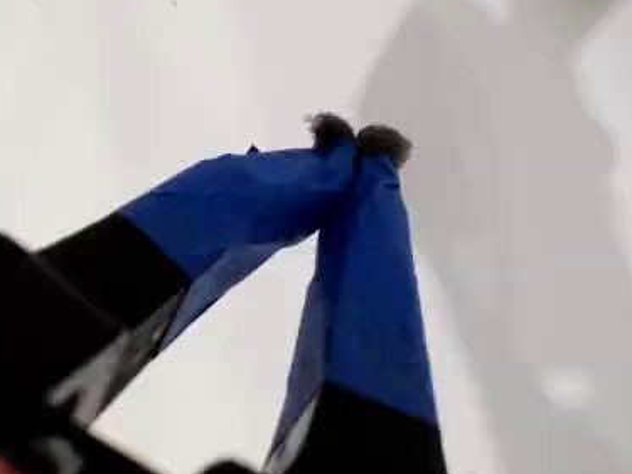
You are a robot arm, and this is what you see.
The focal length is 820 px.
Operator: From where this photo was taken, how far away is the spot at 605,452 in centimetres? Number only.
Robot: 23.1
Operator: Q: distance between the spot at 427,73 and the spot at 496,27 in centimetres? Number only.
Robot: 2.4
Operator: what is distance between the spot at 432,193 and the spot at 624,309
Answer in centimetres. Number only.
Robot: 6.2
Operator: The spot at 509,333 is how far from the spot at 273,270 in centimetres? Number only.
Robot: 8.3
